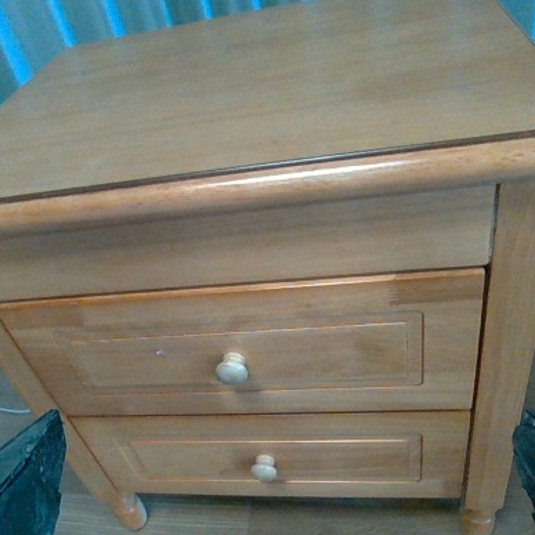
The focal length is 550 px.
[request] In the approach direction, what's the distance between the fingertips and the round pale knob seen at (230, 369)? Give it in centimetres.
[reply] Around 26.5 cm forward.
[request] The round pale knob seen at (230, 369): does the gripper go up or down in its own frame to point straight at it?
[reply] Move the gripper down.
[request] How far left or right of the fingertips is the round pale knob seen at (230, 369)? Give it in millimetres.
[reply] About 11 mm to the left, I think.
